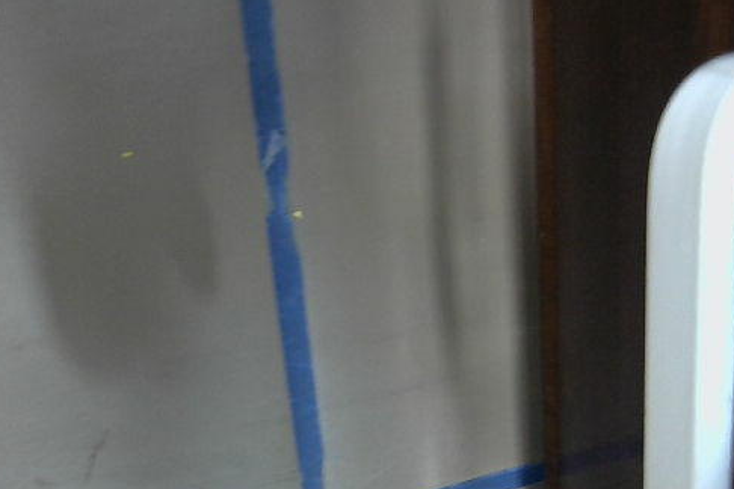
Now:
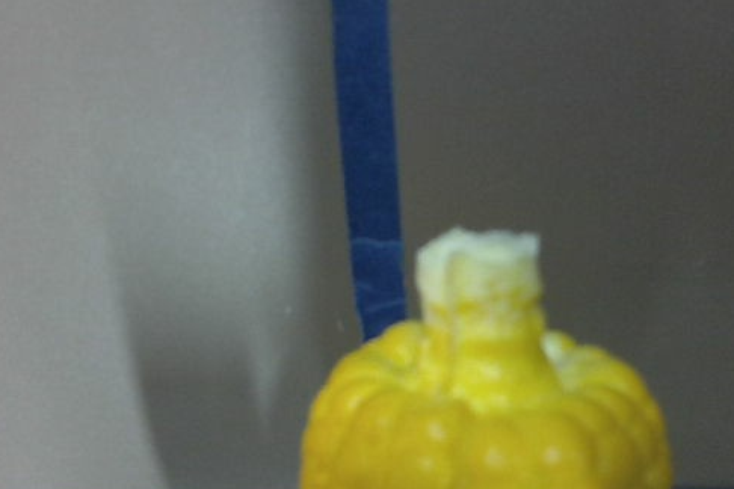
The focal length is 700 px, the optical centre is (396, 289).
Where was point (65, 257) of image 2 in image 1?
out of view
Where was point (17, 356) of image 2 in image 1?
out of view
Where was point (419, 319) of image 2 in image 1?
out of view
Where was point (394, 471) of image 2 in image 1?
out of view
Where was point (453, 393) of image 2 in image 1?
out of view
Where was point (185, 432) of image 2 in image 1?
out of view
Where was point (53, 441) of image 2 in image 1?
out of view
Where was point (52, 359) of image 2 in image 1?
out of view
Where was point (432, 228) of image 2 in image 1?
out of view
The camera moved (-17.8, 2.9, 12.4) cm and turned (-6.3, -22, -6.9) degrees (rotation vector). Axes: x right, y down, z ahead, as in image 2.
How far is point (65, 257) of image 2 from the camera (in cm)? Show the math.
In image 1: out of view, so can't triangulate
Estimated depth ~ 13.8 cm
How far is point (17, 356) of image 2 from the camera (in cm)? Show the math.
In image 1: out of view, so can't triangulate
Estimated depth ~ 14.5 cm
